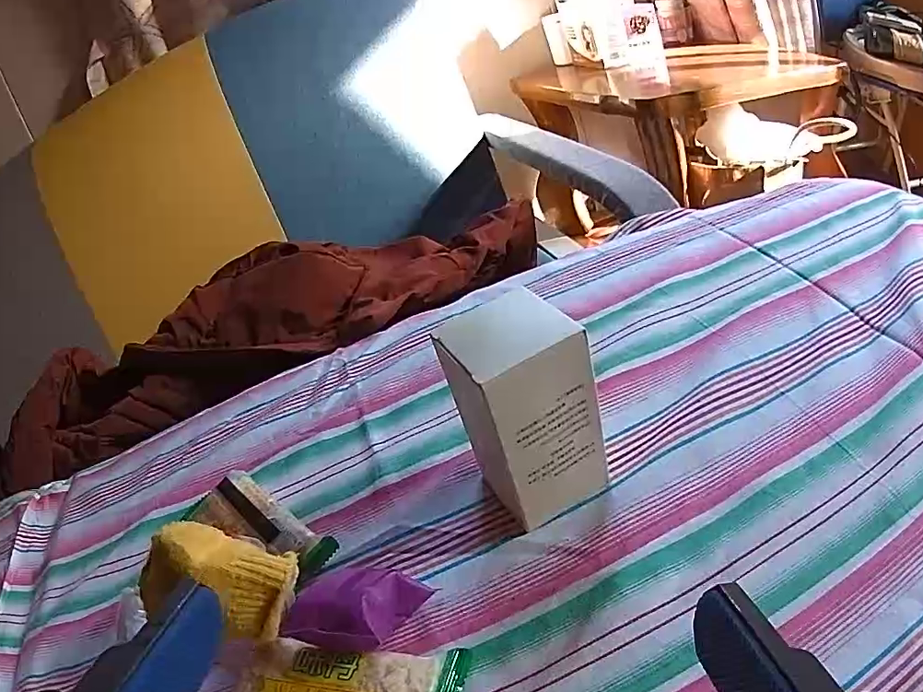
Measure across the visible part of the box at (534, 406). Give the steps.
Real span ≈ 10.6 cm
Endpoints: (493, 298), (573, 505)
Span in pixels = √((573 − 493)² + (505 − 298)²) = 222 px
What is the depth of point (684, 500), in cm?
25.8
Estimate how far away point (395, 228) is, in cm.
91.7
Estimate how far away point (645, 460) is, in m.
0.282
